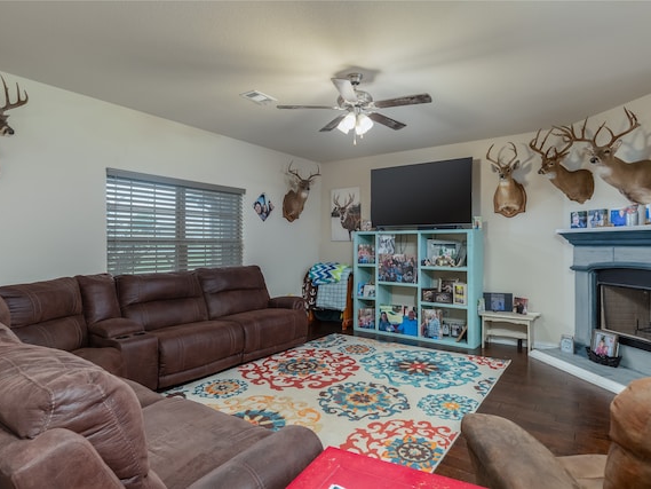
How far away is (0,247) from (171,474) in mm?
2731

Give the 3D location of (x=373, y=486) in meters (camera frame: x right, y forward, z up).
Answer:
(0.12, 0.96, -0.62)

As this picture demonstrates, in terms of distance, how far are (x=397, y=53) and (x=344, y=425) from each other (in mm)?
2566

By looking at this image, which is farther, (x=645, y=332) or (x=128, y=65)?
(x=645, y=332)

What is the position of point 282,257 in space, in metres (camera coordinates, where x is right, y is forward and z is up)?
(-0.63, 5.53, -0.19)

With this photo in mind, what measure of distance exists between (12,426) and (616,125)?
15.4ft

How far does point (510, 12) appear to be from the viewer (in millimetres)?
2087

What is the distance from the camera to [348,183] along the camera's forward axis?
19.6 ft

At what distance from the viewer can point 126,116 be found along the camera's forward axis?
3.78 metres

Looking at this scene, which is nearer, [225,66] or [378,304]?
[225,66]

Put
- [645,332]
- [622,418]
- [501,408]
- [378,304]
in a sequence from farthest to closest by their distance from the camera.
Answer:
[378,304] → [645,332] → [501,408] → [622,418]

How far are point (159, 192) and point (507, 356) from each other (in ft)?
13.7

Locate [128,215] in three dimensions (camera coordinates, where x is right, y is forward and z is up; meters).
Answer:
(-1.99, 3.87, 0.29)

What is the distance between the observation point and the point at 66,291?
307 centimetres

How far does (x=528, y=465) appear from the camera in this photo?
1.12 meters

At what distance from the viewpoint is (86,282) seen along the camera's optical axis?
3.25 m

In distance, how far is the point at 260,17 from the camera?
220 centimetres

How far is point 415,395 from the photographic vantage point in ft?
9.73

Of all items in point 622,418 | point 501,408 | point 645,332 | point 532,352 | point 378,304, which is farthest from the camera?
point 378,304

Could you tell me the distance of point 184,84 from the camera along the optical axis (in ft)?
10.4

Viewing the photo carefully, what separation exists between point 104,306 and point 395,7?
315 centimetres

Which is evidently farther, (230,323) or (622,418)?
(230,323)

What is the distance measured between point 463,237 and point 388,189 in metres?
1.20
